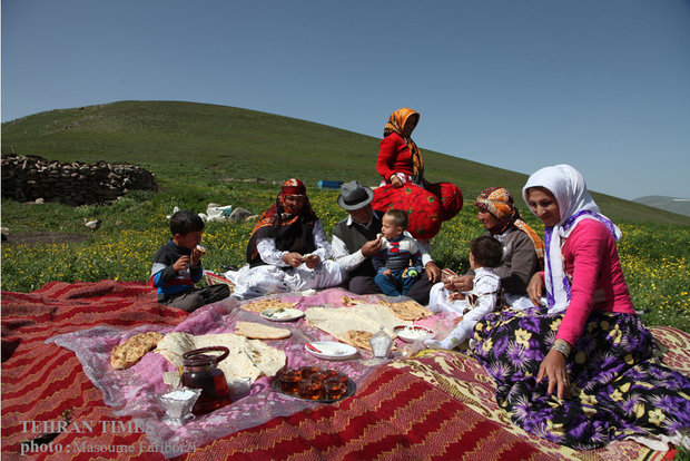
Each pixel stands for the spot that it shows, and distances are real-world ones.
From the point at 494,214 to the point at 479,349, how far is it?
5.73ft

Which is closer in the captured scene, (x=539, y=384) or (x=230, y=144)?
(x=539, y=384)

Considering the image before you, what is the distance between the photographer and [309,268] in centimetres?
541

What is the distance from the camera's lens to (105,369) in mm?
3143

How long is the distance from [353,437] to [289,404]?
493mm

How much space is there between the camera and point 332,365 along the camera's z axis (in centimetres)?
328

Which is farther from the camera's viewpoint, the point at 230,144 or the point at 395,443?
the point at 230,144

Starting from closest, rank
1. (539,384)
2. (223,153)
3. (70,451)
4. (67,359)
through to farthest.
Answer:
(70,451) → (539,384) → (67,359) → (223,153)

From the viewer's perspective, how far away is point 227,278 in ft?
19.6

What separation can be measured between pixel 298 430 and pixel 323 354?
3.37 ft

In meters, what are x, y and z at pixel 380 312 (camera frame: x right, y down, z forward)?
(0.37, 0.87, 4.52)

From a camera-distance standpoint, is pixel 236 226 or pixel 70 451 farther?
pixel 236 226

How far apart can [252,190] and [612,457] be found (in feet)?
65.2

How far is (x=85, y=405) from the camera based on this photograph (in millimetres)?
2656

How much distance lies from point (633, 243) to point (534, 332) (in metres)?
9.61

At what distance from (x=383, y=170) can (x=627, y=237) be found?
8.93m

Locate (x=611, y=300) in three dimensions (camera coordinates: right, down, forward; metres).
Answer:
(1.80, 0.47, 2.85)

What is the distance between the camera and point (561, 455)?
229 centimetres

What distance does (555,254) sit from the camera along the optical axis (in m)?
3.02

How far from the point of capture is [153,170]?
29.0 meters

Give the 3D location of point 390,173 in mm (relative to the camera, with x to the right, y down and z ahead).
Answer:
(668, -849, 6270)

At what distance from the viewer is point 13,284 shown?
5.85m

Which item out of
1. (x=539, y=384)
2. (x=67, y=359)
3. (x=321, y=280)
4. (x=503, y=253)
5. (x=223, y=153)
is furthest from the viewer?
(x=223, y=153)
